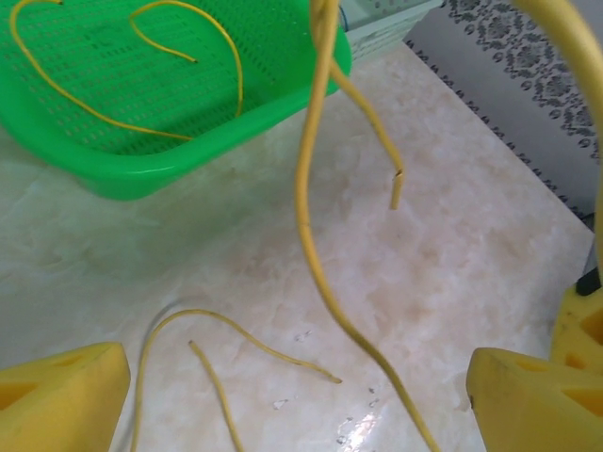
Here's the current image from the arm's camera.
[request] If you pull the green basket at (82,41) toward the centre of the photo, on which side of it are you, right or left?
[reply] Right
[request] To move the green basket at (82,41) away from the middle of the image, do I slide it left or right?
[reply] Left
